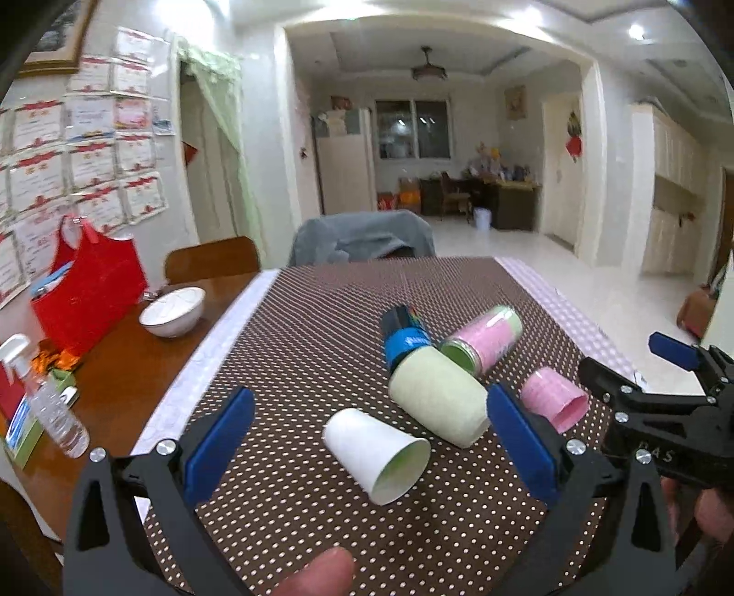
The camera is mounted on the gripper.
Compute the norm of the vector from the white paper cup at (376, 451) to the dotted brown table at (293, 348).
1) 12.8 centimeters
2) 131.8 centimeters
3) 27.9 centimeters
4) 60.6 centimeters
3
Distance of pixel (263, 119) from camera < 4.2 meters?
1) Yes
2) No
1
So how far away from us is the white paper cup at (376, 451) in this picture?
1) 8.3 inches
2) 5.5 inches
1
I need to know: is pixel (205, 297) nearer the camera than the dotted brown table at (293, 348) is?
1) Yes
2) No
2
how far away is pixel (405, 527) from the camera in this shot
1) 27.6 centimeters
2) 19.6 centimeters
2
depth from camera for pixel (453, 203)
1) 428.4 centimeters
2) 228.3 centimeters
1
